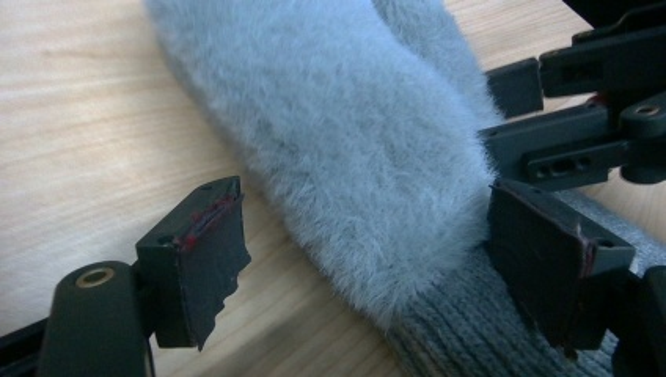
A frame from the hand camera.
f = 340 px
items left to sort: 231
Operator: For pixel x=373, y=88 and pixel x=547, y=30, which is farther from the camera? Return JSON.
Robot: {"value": "pixel x=547, y=30"}
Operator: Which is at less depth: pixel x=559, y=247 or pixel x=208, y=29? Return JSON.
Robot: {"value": "pixel x=559, y=247"}
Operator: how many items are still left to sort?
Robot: there are 231 items left to sort.
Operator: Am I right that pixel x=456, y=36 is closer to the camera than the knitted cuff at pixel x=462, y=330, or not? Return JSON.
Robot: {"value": false}
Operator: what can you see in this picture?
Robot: a fuzzy grey-blue item with a ribbed knit part, a light wooden surface and black gripper parts.
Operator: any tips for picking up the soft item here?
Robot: grip it gently, avoid snagging it
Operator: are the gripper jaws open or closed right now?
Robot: open
